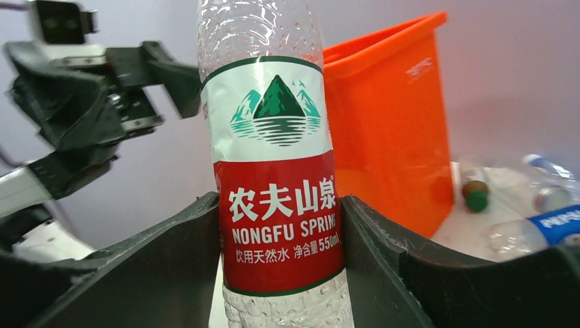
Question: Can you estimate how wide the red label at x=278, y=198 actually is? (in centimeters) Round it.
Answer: Around 5 cm across.

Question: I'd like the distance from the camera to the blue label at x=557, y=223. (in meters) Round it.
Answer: About 0.43 m from the camera.

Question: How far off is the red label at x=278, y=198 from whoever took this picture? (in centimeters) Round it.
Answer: The red label at x=278, y=198 sits about 11 cm away.

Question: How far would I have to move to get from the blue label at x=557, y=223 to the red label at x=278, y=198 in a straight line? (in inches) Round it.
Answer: approx 20 in

